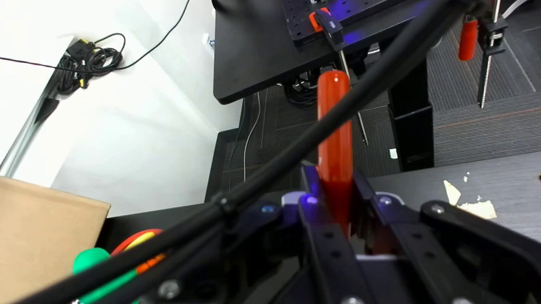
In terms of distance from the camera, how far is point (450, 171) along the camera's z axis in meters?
0.454

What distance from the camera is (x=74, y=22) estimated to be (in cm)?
124.4

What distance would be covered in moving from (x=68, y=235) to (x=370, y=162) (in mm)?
1128

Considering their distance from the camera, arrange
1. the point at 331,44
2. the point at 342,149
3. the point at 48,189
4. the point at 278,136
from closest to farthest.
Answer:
the point at 342,149
the point at 331,44
the point at 48,189
the point at 278,136

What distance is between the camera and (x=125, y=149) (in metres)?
1.136

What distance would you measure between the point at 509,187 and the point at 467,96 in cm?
109.2

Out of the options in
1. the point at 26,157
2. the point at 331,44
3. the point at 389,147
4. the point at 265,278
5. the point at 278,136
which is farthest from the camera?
the point at 278,136

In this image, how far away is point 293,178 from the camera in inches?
59.66

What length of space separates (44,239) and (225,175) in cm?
111.7

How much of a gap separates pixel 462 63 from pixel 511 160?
1.210 m

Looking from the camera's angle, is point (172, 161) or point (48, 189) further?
point (172, 161)

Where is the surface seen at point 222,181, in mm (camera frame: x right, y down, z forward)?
(-255, 158, 1666)

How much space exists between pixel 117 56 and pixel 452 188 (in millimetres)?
1170

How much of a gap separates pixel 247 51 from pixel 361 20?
18.6 centimetres

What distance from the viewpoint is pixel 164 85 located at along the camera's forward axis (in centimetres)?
136.1

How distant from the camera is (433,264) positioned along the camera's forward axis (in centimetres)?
8.4

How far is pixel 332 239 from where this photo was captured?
0.095 metres

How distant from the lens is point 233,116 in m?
1.830

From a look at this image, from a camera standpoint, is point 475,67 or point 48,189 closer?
point 48,189

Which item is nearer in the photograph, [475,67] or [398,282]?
[398,282]

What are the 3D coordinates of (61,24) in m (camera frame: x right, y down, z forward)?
(-0.816, -0.497, 1.225)

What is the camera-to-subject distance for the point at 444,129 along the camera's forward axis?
128.9 centimetres

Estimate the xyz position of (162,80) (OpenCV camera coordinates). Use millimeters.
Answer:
(-465, -309, 1351)
